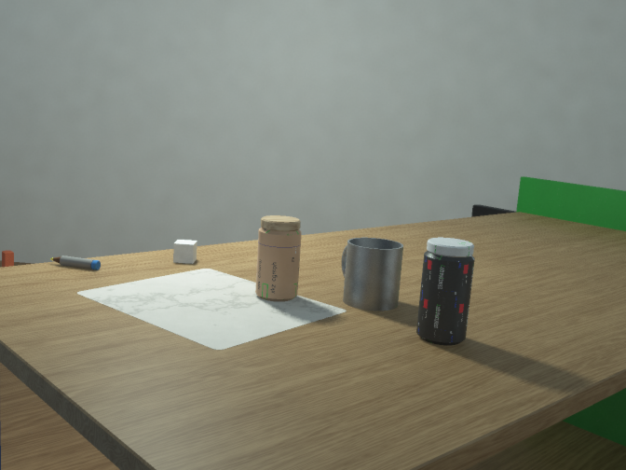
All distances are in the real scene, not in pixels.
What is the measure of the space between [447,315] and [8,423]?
60.62 inches

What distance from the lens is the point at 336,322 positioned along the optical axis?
104.6cm

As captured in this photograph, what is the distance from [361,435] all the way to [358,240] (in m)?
0.515

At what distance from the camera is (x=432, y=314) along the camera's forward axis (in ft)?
3.178

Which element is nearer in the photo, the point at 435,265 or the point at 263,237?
the point at 435,265

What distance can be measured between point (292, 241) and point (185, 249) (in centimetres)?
30.4

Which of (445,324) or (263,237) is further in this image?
(263,237)

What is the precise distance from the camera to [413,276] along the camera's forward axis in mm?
1356

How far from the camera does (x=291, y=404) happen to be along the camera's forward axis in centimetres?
75.6

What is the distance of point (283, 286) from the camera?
111.9 centimetres

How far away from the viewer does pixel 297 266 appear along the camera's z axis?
1.132m

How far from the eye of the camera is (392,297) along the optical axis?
1124 millimetres

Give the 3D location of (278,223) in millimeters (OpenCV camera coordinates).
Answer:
(-53, -18, 1100)

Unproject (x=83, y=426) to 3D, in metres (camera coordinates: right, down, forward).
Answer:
(-0.232, 0.193, 0.710)

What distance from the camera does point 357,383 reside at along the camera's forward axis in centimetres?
82.3

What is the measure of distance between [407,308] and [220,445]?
0.546 meters

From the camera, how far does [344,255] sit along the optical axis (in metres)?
1.203

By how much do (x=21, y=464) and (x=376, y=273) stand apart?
1.211 meters

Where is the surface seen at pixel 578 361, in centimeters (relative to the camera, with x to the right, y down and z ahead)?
(35.8, 17.0, 95.0)

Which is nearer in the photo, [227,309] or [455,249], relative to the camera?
[455,249]

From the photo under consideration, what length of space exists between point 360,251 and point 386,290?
2.95 inches
